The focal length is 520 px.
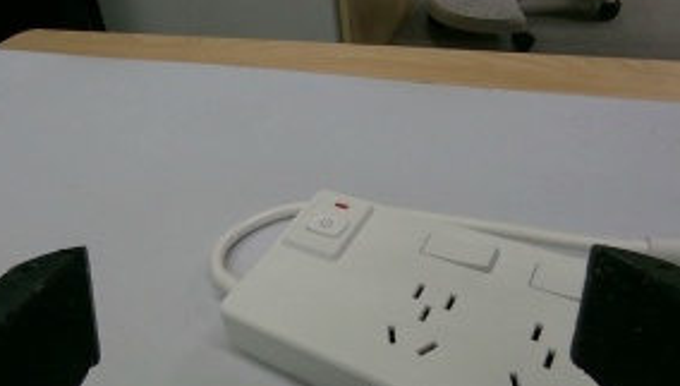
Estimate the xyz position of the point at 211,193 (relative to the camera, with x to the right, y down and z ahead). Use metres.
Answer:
(-0.078, 0.000, 0.311)

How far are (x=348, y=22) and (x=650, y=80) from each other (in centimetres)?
120.8

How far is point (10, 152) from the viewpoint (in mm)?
374

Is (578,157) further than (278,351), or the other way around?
(578,157)

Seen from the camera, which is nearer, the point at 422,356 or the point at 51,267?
the point at 51,267

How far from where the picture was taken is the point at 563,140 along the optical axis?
318mm

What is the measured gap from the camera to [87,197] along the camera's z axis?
31.9cm

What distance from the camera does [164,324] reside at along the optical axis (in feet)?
0.765

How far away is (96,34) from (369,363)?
57.6 cm

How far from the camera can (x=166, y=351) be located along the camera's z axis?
22.2 centimetres

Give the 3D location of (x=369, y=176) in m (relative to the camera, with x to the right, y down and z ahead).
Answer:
(0.017, -0.009, 0.309)

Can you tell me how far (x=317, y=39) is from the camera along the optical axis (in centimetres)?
154.9

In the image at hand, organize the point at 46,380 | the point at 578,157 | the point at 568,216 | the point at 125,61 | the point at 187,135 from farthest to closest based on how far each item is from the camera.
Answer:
the point at 125,61 → the point at 187,135 → the point at 578,157 → the point at 568,216 → the point at 46,380

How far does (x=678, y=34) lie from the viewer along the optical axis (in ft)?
5.830

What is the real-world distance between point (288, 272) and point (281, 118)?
17.3 cm

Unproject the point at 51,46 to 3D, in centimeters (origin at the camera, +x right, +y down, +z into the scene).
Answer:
(-33.7, -17.1, 58.7)

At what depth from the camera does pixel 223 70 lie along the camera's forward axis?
0.442m

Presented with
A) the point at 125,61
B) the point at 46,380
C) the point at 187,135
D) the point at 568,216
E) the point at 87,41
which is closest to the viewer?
the point at 46,380

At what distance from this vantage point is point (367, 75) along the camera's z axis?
449mm

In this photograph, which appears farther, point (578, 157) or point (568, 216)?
point (578, 157)

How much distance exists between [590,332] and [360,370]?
10.3 cm

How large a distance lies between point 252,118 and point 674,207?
0.254 meters

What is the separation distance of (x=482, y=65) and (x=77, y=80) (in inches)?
13.98
